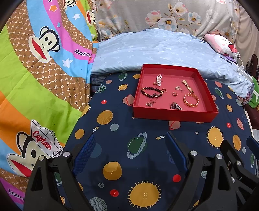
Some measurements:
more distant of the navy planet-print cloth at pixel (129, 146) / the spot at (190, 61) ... the spot at (190, 61)
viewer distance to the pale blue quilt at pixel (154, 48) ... 54.9 cm
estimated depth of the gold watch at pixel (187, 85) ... 33.6 cm
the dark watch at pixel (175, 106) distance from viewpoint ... 26.6 cm
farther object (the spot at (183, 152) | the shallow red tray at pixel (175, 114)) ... the shallow red tray at pixel (175, 114)
